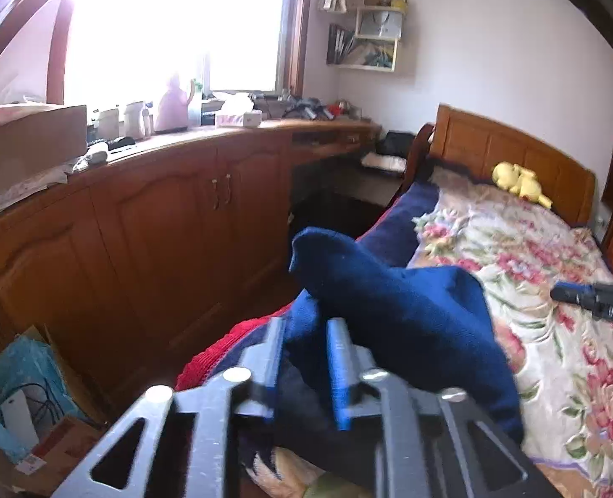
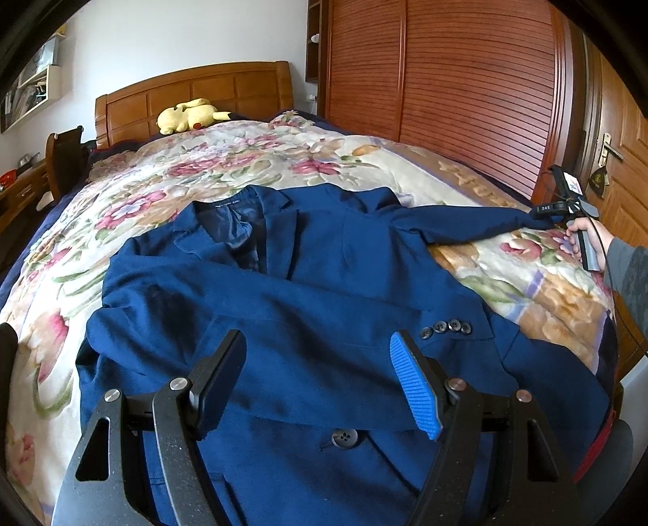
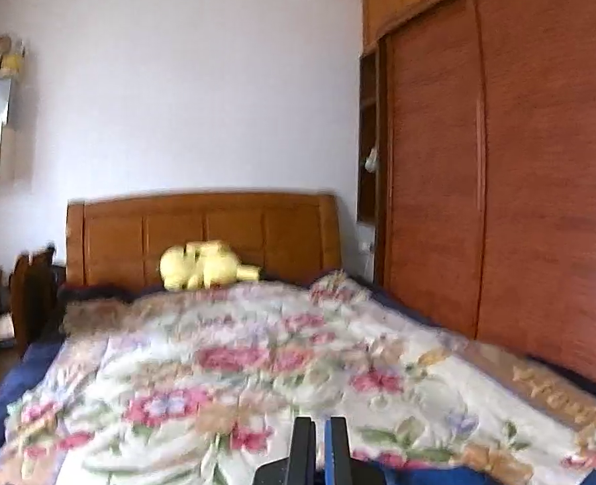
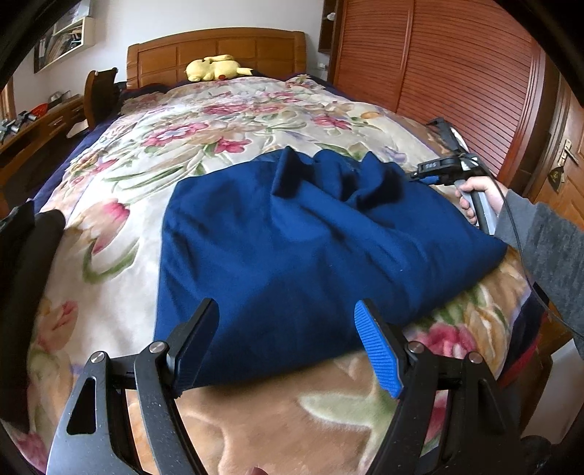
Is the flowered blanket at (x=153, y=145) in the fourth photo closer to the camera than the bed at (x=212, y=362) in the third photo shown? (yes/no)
Yes.
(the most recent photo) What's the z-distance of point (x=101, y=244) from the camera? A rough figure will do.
~24 centimetres.
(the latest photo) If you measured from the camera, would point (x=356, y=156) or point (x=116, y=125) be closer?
Point (x=356, y=156).
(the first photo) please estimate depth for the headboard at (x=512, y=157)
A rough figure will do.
~129 centimetres.
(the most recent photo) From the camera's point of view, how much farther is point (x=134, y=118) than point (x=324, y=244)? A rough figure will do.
~52 centimetres.
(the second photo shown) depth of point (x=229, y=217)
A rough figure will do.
~41 centimetres.
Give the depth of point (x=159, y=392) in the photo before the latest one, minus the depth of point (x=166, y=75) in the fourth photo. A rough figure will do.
-23 centimetres.
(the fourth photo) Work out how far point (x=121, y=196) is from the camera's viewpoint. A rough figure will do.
~32 centimetres.
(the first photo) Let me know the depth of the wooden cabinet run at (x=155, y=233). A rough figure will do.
~57 centimetres.
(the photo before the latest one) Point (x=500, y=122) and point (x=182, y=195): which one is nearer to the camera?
Point (x=500, y=122).
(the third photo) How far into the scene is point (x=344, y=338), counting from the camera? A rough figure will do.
~121 centimetres.
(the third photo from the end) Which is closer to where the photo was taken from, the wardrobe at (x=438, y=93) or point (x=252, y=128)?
The wardrobe at (x=438, y=93).
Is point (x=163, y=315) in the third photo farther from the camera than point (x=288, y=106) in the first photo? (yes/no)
Yes.
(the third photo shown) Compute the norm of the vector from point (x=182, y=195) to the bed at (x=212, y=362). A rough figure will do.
~112 centimetres.
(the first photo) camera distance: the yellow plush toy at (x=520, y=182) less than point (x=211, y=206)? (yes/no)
No.
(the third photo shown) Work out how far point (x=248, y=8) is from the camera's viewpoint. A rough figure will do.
~199 centimetres.
